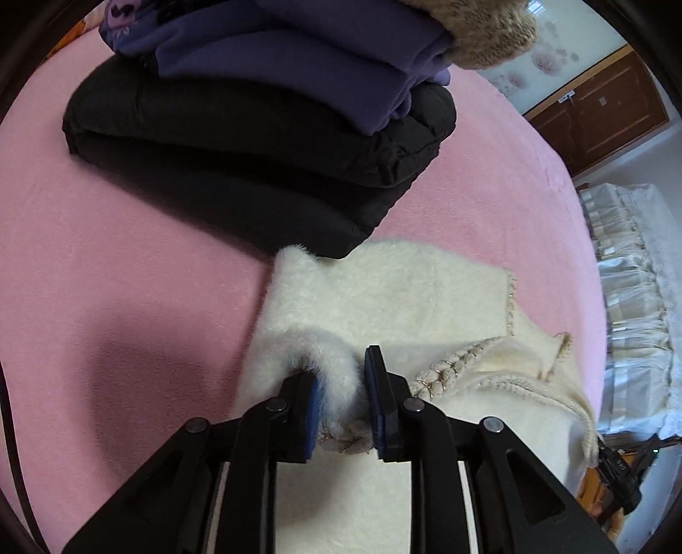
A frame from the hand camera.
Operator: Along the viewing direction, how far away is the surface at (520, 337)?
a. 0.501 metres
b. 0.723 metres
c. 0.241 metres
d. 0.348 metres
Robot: c
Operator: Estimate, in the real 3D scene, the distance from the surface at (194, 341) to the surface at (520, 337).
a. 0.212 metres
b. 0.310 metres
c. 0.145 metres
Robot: b
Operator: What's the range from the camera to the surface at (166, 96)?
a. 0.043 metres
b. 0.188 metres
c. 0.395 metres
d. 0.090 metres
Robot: d
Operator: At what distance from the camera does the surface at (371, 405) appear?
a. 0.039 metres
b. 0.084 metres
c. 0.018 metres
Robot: b
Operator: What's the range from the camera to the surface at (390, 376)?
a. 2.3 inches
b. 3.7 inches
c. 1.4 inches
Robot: b
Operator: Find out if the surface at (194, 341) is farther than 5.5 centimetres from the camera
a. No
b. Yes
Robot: b
